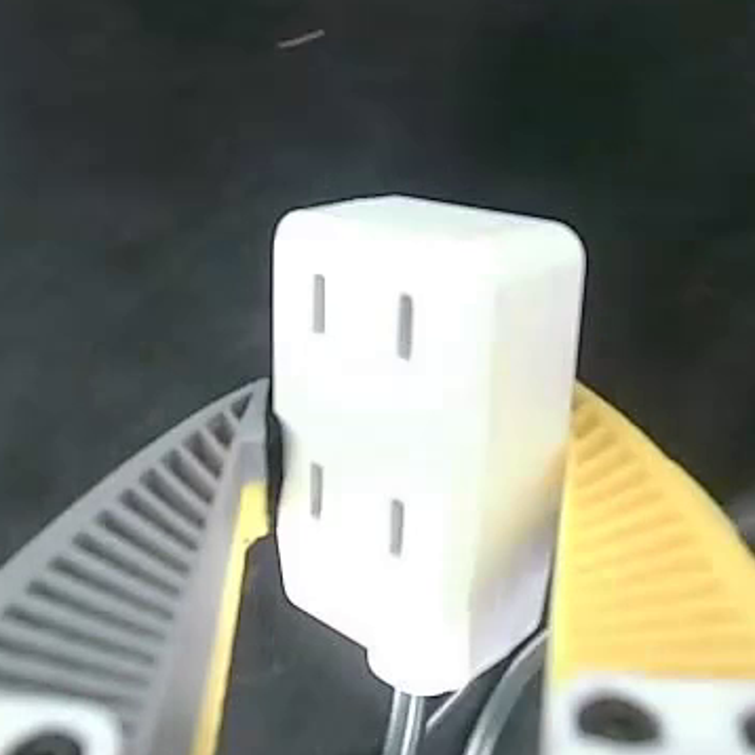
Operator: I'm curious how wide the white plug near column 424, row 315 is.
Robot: About 36 millimeters
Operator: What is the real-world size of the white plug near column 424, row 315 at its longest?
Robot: About 61 millimeters
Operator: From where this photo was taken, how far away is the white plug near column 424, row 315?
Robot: About 112 millimeters
